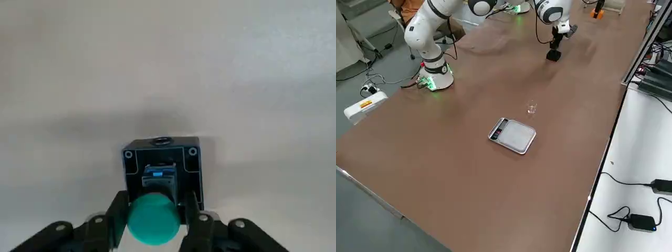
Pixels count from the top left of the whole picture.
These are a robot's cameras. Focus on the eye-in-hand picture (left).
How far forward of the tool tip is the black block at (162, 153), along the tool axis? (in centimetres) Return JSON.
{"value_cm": 2.7}
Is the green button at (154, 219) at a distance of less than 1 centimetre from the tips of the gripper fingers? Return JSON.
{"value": false}
